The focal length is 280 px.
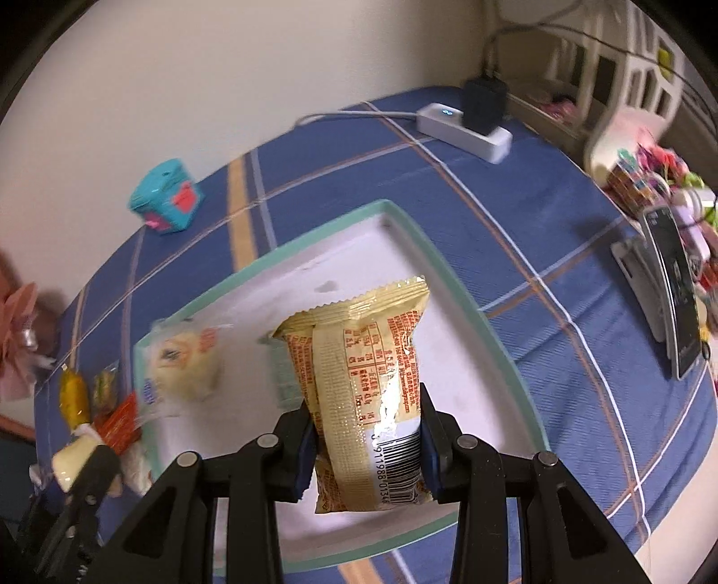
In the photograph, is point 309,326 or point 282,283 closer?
point 309,326

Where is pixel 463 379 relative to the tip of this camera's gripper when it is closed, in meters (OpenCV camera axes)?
(0.069, 0.008, 0.050)

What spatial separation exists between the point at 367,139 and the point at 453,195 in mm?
151

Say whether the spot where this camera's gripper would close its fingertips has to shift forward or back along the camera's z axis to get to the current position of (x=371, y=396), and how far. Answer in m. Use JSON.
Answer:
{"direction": "back", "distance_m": 0.042}

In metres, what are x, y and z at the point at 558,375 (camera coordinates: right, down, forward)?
(0.148, 0.045, 0.167)

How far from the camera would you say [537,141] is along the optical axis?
0.878 ft

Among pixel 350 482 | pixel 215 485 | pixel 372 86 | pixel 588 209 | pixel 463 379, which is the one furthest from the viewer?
pixel 372 86

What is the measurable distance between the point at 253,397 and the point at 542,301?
24.6cm

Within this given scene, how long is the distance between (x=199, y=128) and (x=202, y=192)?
0.354 feet

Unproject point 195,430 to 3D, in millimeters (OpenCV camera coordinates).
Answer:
(-151, 103, 198)

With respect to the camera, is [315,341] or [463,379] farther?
[463,379]

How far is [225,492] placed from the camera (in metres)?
0.062

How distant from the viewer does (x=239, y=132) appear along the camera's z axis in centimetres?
32.7

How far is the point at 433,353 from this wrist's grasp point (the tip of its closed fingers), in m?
0.079

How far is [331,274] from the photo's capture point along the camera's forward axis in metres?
0.233

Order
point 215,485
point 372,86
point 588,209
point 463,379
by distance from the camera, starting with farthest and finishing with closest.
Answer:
1. point 372,86
2. point 588,209
3. point 463,379
4. point 215,485

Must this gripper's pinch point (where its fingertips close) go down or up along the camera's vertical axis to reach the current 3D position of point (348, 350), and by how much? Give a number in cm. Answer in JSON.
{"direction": "up", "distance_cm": 2.5}

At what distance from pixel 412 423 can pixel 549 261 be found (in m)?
0.207

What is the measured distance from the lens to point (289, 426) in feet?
0.280

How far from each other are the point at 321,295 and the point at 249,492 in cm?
18.2

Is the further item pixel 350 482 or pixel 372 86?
pixel 372 86

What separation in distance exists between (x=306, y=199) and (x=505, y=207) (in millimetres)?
208

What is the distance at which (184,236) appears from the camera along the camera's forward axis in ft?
0.997

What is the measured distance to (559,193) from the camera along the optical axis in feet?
0.749

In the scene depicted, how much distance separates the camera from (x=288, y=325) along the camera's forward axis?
0.106 meters

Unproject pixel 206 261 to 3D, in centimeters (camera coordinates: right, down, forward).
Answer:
(-17.8, -6.2, 27.2)

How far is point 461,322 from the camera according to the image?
7.39 inches
